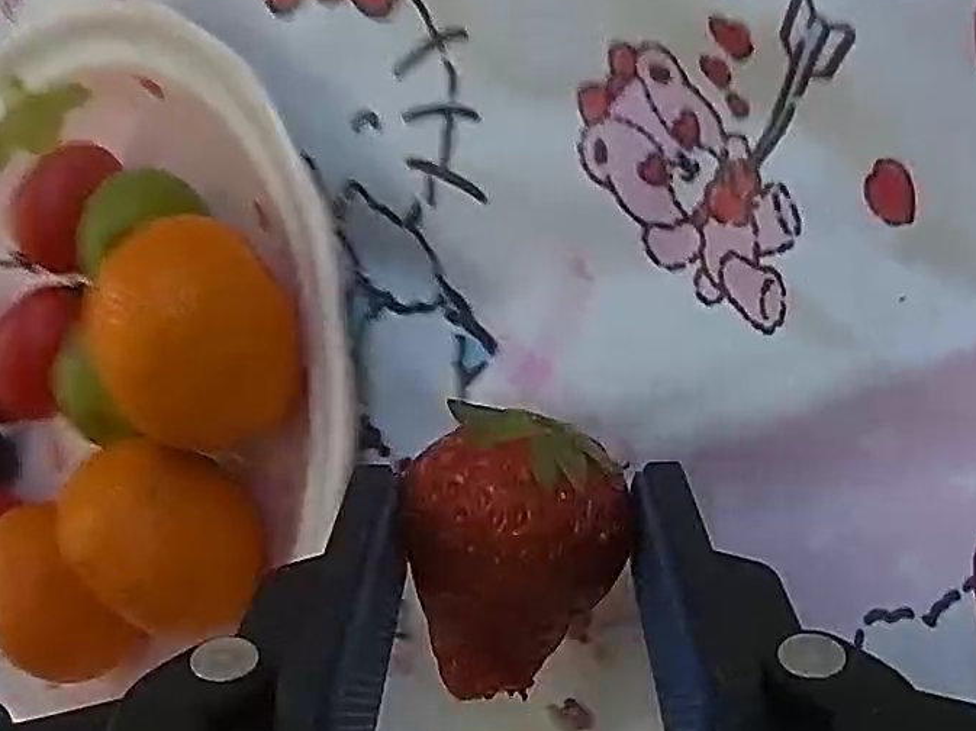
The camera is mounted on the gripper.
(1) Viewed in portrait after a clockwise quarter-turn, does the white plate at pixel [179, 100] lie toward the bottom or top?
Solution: top
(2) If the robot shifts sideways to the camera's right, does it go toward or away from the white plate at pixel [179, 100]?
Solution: away from
